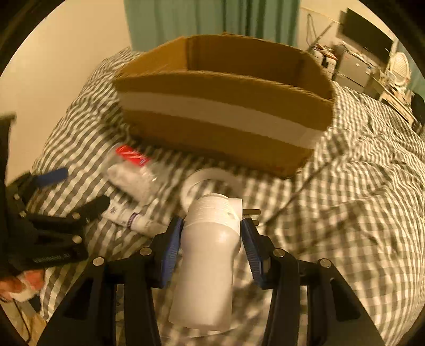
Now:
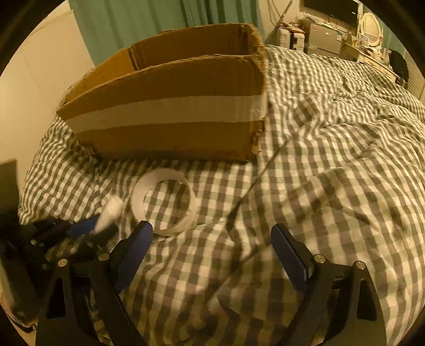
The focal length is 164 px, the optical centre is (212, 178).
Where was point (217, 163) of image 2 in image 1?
[261, 173]
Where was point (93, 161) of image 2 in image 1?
[130, 142]
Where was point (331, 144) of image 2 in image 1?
[354, 178]
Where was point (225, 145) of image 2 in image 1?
[278, 161]
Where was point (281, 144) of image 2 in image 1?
[315, 169]
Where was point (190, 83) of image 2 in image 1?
[279, 106]
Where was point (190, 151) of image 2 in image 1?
[244, 159]
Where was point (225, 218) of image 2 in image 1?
[264, 224]
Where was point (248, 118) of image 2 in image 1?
[305, 145]
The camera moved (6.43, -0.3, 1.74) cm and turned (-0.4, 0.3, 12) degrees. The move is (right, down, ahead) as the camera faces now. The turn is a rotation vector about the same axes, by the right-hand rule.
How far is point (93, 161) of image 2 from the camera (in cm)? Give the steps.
In image 1: (130, 142)
Lens distortion: too large to triangulate
Estimated depth: about 25.4 cm
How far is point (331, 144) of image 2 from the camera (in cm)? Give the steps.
In image 1: (354, 178)
Lens distortion: too large to triangulate
Estimated depth: about 17.8 cm
